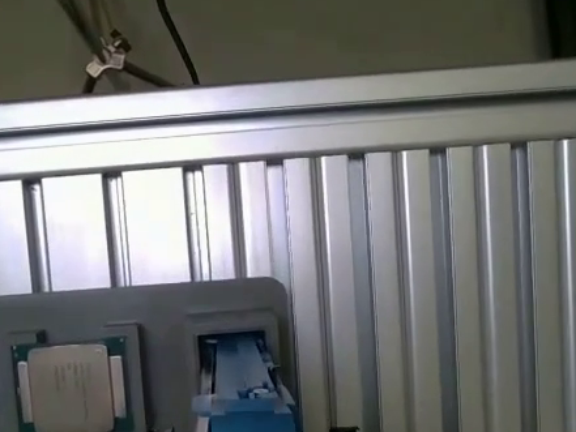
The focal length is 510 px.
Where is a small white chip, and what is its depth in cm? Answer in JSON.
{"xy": [71, 390], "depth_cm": 23.3}
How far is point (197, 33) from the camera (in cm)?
100.9
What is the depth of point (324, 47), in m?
1.011
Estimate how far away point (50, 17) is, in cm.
102.1
